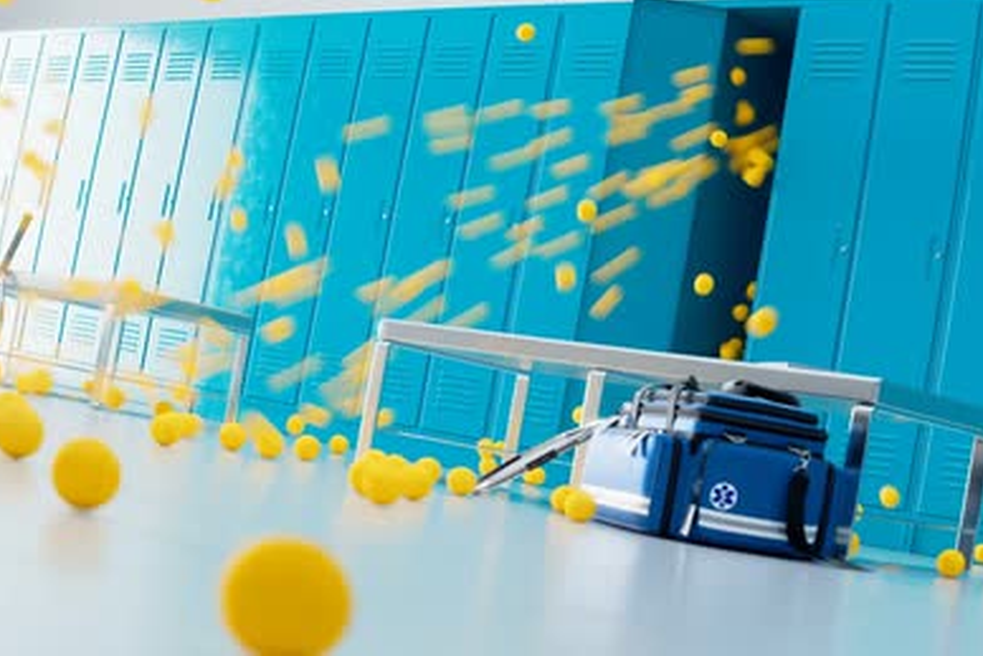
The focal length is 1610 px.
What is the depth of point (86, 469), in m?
1.420
